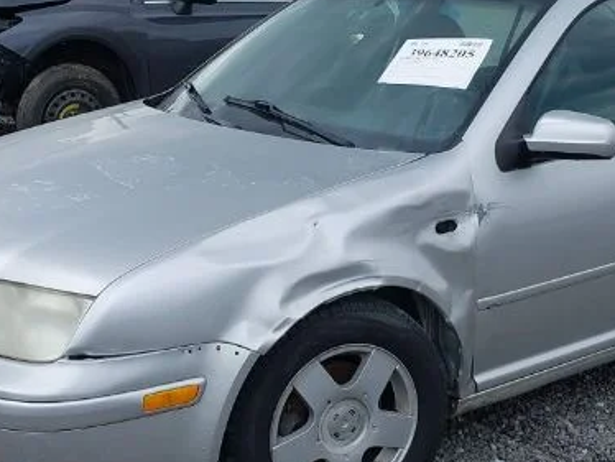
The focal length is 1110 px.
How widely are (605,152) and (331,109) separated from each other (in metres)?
0.93

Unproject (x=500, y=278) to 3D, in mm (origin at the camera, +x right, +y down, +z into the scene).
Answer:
(577, 142, 3286)

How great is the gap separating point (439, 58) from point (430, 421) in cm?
118

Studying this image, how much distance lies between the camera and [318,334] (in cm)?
289

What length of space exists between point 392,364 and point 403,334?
0.09m

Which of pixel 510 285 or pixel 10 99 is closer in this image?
pixel 510 285

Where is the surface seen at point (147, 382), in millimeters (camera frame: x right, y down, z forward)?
(-386, 365, 2694)

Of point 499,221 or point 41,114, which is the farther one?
point 41,114

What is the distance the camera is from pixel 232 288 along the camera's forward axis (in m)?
2.78

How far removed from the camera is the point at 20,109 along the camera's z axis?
702 cm

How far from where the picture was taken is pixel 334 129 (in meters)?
3.52

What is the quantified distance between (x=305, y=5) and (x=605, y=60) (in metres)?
1.25

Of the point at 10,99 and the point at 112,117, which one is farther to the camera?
the point at 10,99

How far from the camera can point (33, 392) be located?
105 inches

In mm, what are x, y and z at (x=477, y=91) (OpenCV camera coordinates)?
(525, -431, 3403)

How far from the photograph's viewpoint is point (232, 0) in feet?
25.1

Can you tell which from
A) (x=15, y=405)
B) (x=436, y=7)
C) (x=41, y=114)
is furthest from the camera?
(x=41, y=114)

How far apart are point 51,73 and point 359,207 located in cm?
452

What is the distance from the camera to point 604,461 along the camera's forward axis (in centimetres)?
360

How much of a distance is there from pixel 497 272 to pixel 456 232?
0.20 meters

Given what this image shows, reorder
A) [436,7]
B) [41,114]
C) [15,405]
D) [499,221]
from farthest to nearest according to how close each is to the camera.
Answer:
[41,114] > [436,7] > [499,221] > [15,405]

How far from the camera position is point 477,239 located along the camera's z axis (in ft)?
10.6

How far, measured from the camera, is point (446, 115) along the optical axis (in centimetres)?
338
